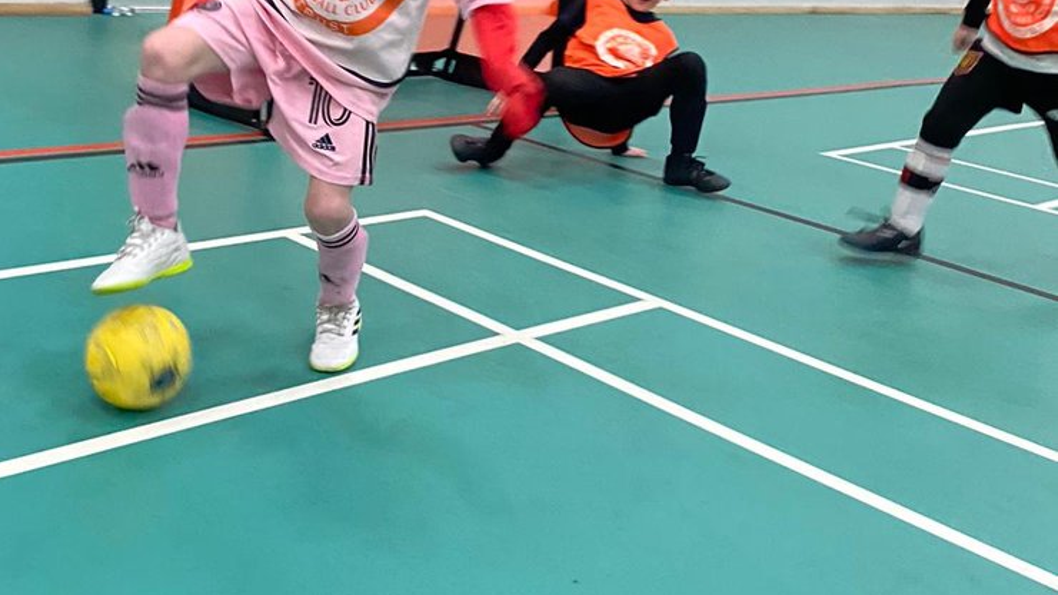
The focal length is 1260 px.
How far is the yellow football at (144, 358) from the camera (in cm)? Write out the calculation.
Endpoints: (84, 358), (192, 358)
Physical span: about 19.4 cm
Span in pixels = 192 - 84 = 108 px
Distance = focal length * physical span / span in pixels = 1260 * 19.4 / 108 = 226.3 cm
